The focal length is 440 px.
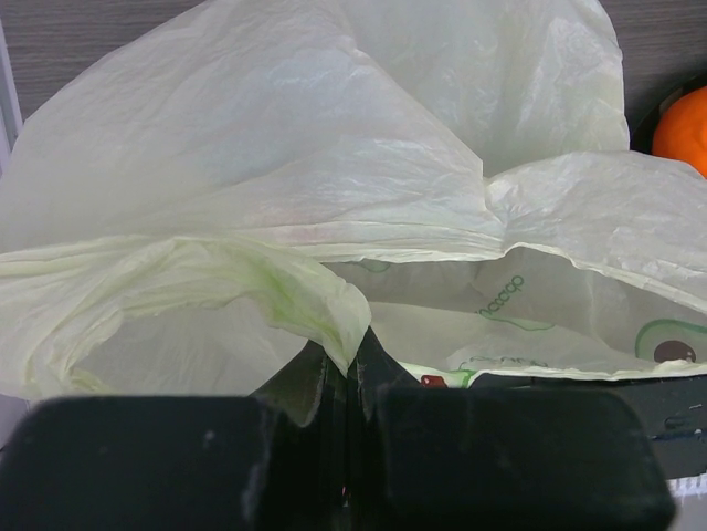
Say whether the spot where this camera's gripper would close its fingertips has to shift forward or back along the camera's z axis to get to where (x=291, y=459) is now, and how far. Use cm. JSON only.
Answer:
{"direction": "back", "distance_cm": 10.4}

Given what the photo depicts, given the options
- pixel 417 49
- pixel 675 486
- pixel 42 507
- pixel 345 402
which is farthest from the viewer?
pixel 675 486

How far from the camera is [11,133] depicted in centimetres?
33.4

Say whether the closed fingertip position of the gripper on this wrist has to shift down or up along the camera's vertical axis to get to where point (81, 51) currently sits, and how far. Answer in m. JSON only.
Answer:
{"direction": "up", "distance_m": 0.179}

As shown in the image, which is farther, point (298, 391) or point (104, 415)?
point (298, 391)

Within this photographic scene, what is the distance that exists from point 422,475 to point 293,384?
0.06m

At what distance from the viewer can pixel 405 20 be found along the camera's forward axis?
31.0 centimetres

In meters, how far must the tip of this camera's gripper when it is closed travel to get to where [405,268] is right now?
0.21

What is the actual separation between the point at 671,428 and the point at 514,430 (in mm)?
520

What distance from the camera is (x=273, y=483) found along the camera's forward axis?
3.7cm

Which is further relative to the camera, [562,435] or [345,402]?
[345,402]

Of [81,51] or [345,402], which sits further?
[81,51]

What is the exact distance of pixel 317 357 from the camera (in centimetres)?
10.2

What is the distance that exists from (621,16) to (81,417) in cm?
45.3

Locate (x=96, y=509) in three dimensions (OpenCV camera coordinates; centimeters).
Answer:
(-1.7, 1.6, 2.9)

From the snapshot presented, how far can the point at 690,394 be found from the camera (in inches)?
16.69

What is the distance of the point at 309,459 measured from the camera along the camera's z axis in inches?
1.91

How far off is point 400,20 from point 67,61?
9.77 inches

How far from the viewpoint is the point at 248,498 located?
0.03m

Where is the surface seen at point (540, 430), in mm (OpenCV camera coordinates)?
(14, 12, 32)

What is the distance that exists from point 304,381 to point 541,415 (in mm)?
62

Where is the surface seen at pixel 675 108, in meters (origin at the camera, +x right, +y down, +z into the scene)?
(0.242, -0.120, 0.323)

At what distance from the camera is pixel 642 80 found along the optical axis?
1.185ft

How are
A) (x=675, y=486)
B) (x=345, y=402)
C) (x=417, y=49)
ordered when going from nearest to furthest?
(x=345, y=402) → (x=417, y=49) → (x=675, y=486)

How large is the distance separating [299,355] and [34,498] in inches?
3.01

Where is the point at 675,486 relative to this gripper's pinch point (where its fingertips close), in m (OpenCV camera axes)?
(0.332, 0.205, 0.290)

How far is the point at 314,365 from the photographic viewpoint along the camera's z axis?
9.7 cm
